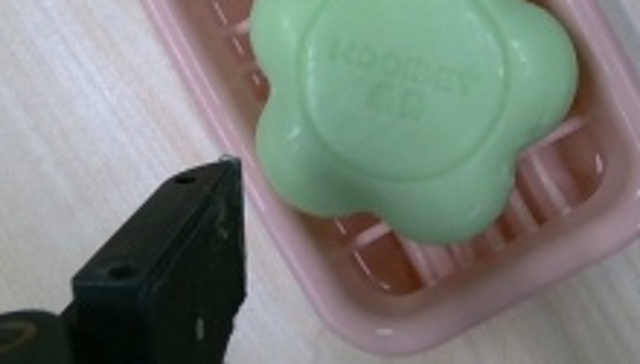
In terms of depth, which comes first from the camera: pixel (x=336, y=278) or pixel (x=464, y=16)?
Pixel (x=464, y=16)
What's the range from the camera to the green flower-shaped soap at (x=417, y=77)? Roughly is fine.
11 cm
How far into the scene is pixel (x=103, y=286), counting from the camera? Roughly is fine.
7 cm
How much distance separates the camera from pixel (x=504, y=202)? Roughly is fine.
12 cm
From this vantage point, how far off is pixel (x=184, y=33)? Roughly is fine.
14 cm
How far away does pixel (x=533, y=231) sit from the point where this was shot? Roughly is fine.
14 cm
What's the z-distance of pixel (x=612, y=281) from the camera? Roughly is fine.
16 cm
